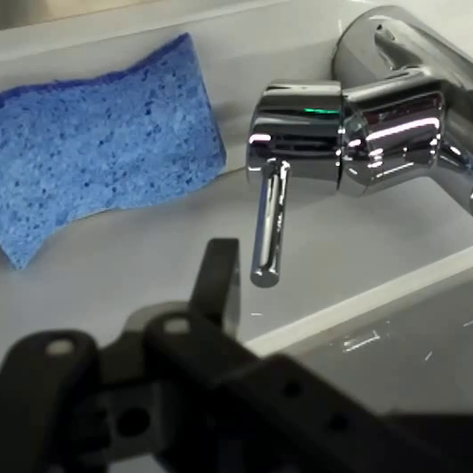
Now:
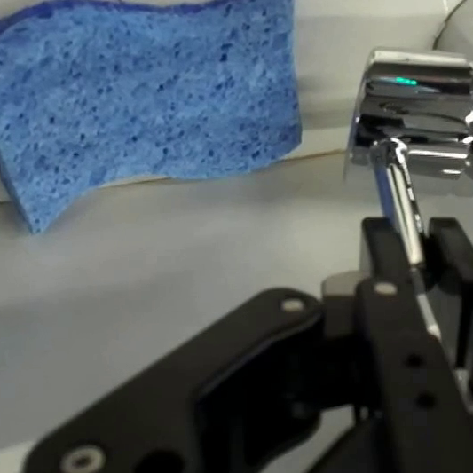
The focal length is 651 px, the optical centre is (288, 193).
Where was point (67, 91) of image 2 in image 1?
[25, 160]
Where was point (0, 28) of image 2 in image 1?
out of view
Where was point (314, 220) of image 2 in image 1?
[246, 226]
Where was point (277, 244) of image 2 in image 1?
hidden
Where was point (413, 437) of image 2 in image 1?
on the gripper
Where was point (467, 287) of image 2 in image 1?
on the gripper
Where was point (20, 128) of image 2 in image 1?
out of view
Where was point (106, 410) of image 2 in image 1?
on the gripper
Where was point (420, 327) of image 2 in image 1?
on the gripper
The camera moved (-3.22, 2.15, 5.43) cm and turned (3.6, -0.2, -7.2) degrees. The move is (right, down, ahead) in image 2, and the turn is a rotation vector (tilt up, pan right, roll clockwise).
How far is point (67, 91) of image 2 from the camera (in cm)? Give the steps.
Match in image 1: (25, 160)
Lens distortion: small
With the camera's turn undone = (25, 160) rotated by (-3.6, 0.2, 7.2) degrees = (32, 168)
Shift in y = 168 − 91 = 77 px
Pixels from centre = 168 − 193 = -25 px
Depth = (focal length × move down − pixels from centre × move ahead) ÷ shift = (651 × 2.15 − (-25) × 5.43) ÷ 77 = (1399.65 − (-135.75)) ÷ 77 = 1535.4 ÷ 77 = 19.9 cm
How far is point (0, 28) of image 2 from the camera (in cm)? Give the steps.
Match in image 1: out of view, so can't triangulate
Depth by eye ≈ 18.6 cm
